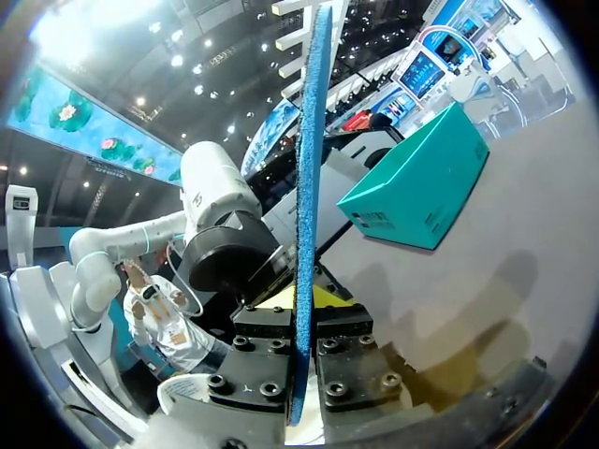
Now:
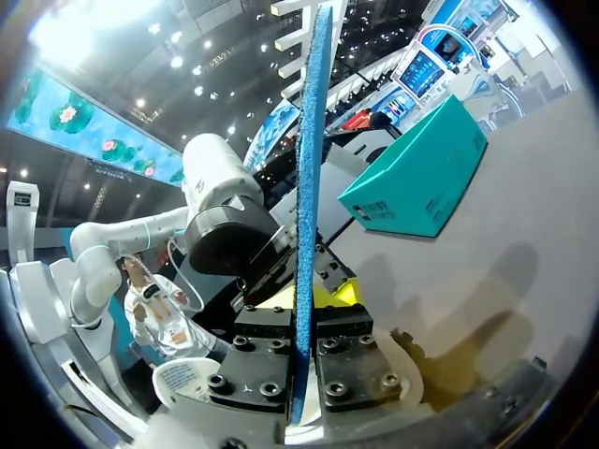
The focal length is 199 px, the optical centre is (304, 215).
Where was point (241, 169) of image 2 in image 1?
[239, 182]
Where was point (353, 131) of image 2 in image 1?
[352, 132]
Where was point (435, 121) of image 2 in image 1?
[437, 131]
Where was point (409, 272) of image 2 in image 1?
[406, 285]
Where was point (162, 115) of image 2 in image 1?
[162, 113]
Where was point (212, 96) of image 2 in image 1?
[212, 95]
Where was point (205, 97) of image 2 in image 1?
[205, 96]
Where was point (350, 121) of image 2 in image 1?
[350, 121]
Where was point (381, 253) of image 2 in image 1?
[379, 262]
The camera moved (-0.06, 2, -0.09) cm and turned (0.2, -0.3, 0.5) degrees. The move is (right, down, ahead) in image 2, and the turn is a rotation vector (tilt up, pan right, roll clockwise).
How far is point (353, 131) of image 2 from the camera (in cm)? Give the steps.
In image 1: (352, 132)
Lens distortion: too large to triangulate
Estimated depth: about 263.7 cm
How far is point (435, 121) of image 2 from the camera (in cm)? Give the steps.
In image 1: (437, 131)
Lens distortion: too large to triangulate
Estimated depth: about 27.5 cm
